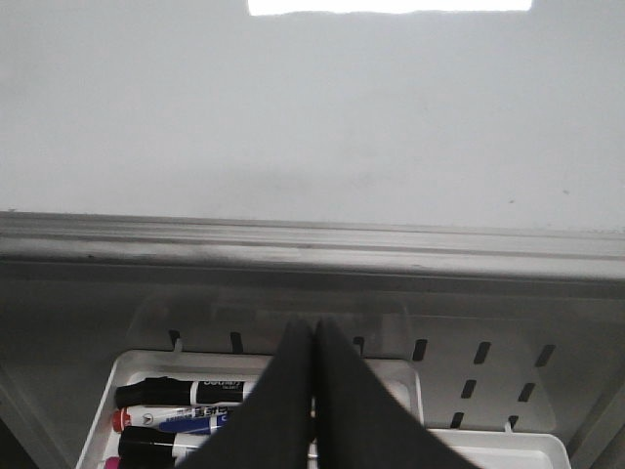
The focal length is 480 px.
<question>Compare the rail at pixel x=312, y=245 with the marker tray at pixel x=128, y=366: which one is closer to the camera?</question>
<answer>rail</answer>
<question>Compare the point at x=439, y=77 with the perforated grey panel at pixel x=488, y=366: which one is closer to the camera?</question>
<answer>point at x=439, y=77</answer>
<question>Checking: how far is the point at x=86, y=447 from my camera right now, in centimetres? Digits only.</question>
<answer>28.4</answer>
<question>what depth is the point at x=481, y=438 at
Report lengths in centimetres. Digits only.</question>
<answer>36.6</answer>
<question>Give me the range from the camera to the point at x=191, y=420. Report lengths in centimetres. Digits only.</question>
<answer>29.5</answer>
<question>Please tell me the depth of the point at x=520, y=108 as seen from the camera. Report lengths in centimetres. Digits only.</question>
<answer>19.4</answer>
